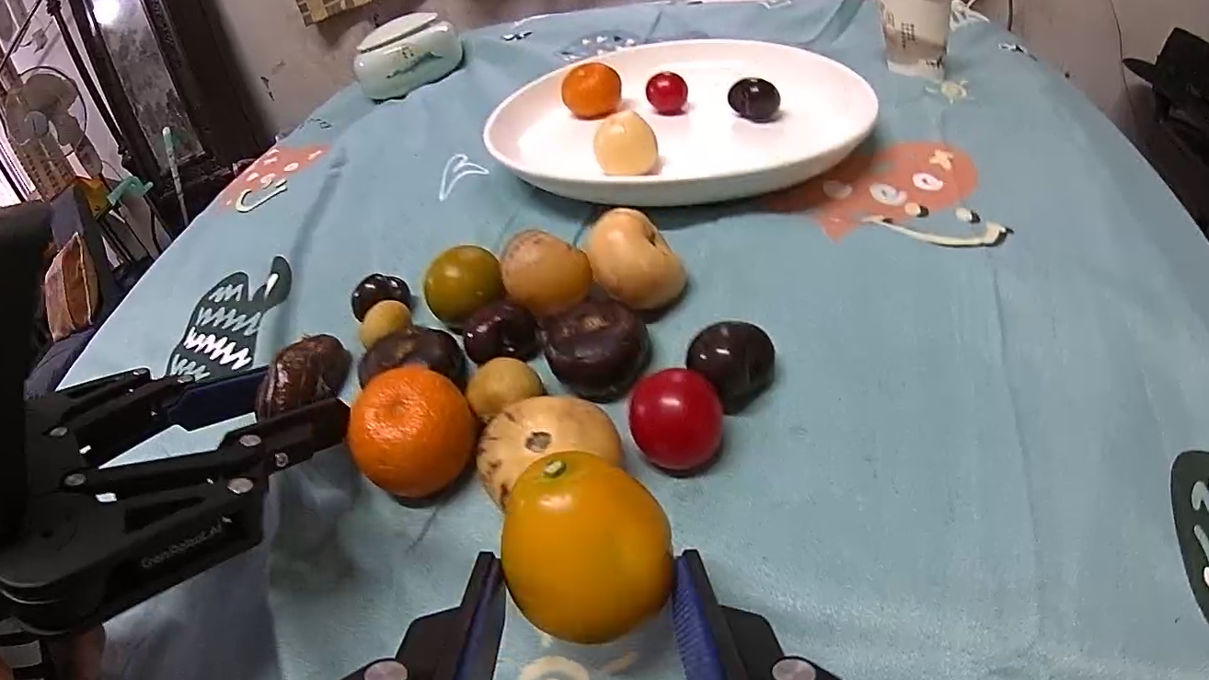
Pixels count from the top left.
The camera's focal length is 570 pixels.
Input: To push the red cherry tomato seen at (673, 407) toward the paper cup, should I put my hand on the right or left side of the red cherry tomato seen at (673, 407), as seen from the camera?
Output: left
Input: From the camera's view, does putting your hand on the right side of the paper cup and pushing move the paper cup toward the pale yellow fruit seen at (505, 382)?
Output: yes
